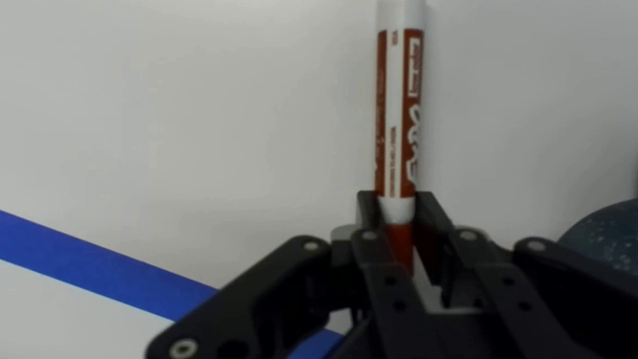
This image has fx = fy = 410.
From the lens, the marker seen at x=399, y=111 is about 152 millimeters away.
The range from the camera to the surface at x=71, y=82 is 168 millimeters.
From where the picture was taken, the surface at x=596, y=26 is about 159 millimeters away.
The estimated depth of the surface at x=108, y=164 from the camera is 175 millimeters.
